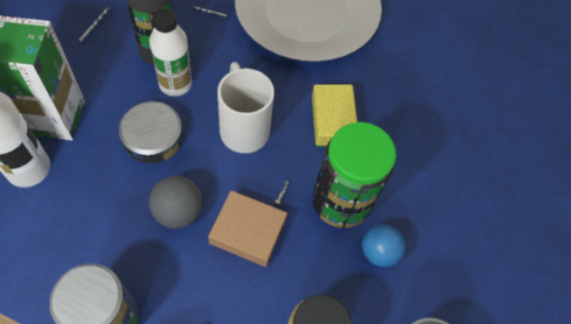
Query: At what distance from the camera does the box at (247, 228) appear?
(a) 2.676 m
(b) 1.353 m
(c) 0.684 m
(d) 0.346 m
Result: (c) 0.684 m
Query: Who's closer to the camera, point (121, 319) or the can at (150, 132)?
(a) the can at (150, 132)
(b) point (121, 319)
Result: (b) point (121, 319)
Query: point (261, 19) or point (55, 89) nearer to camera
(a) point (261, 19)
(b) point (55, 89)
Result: (b) point (55, 89)
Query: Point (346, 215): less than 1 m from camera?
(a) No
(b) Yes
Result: (b) Yes
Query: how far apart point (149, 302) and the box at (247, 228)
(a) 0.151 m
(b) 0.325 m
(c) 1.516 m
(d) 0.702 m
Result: (a) 0.151 m
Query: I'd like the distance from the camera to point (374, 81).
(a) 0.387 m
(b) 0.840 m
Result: (b) 0.840 m
